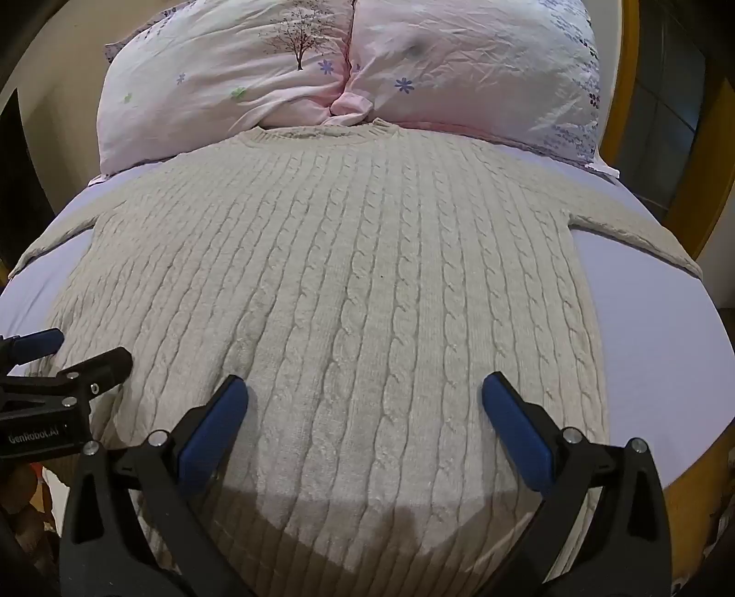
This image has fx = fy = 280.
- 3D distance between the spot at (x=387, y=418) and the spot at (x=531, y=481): 2.5 inches
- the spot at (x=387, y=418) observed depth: 4.3 inches
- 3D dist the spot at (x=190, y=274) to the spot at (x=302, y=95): 13.1 inches
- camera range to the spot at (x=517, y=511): 3.1 inches
